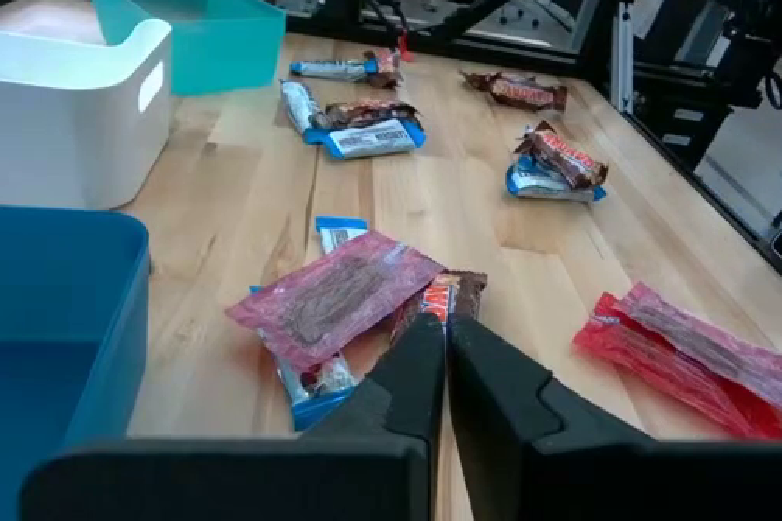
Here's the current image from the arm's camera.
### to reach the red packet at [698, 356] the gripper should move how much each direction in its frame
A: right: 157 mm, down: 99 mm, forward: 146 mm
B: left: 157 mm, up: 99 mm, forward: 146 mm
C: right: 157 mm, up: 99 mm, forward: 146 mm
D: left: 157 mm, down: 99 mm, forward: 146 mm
A

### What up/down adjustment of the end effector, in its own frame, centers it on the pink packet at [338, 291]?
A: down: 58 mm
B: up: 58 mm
A

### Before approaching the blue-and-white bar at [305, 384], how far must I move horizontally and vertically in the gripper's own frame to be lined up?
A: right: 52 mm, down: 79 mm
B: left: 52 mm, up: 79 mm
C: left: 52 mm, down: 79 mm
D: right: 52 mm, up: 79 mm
C

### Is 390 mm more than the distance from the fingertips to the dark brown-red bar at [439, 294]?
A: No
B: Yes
B

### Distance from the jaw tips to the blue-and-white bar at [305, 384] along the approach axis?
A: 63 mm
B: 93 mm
B

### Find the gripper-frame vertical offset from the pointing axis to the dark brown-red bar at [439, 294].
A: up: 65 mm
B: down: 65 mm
B

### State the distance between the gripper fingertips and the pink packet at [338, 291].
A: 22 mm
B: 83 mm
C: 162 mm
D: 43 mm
C

